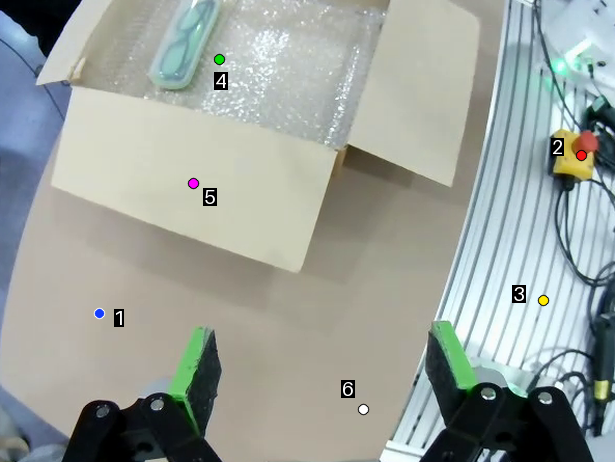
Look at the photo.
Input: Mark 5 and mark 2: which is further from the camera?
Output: mark 2
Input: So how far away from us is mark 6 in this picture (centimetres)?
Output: 42.2
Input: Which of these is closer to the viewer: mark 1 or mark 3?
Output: mark 1
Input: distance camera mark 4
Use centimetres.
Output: 47.4
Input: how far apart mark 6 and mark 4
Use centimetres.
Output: 49.6
